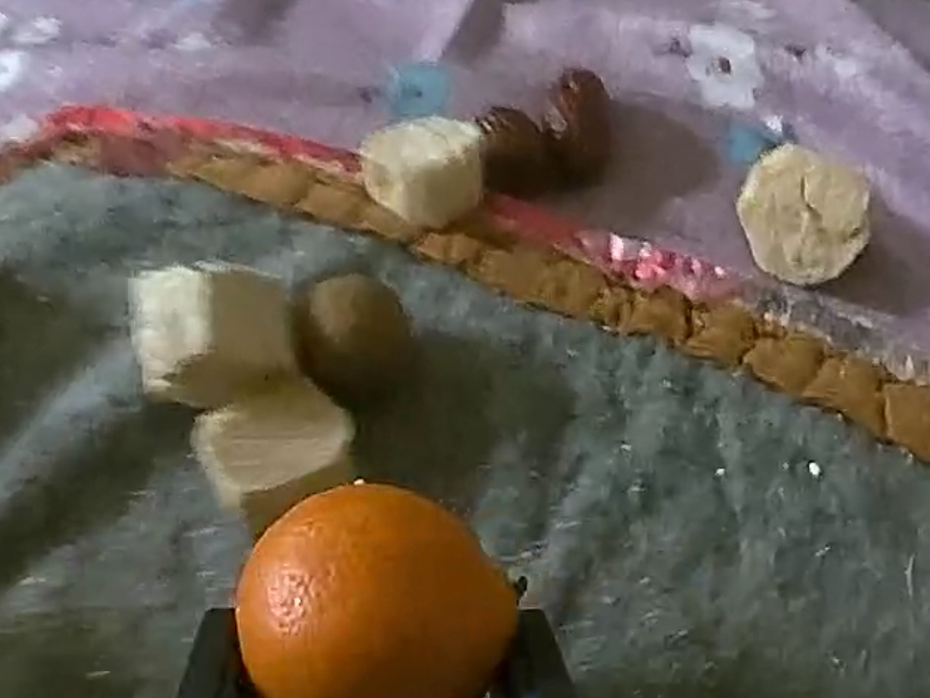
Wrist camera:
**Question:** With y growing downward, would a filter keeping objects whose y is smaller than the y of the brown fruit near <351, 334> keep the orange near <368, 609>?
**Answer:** no

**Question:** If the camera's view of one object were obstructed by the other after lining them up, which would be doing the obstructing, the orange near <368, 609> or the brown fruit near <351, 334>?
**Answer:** the orange

